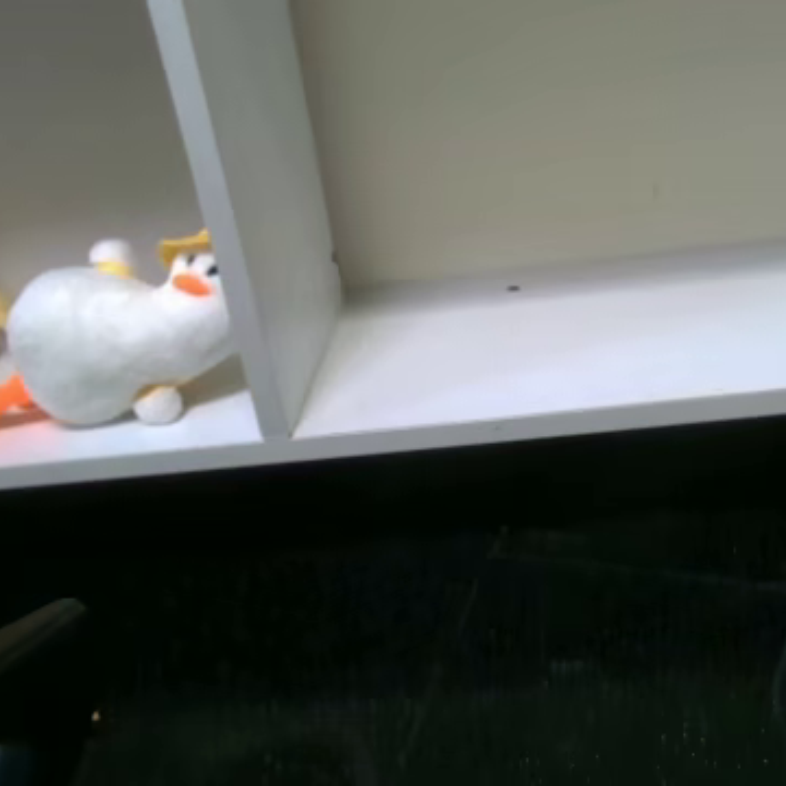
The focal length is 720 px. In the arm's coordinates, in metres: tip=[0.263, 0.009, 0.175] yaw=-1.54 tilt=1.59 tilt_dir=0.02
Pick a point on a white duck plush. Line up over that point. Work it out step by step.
White duck plush: pixel (116, 339)
Spot straight below the gripper: below the image
Gap right in the image ≈ -0.158 m
Gap up in the image ≈ 0.228 m
Image right, in the arm's axes = (cos(yaw), sin(yaw)) = (cos(-1.54), sin(-1.54)) = (0.031, -1.000)
Image up, in the arm's axes = (-sin(yaw), cos(yaw)) = (1.000, 0.031)
Move = gap right × image right + gap up × image up = -0.158 × (0.031, -1.000) + 0.228 × (1.000, 0.031) = (0.223, 0.165) m
Goal = tip + move = (0.263, 0.009) + (0.223, 0.165) = (0.486, 0.174) m
Length of the move = √(0.223² + 0.165²) = 0.277 m
Lined up to begin with (within 0.02 m)? 0.277 ≥ 0.02, so no
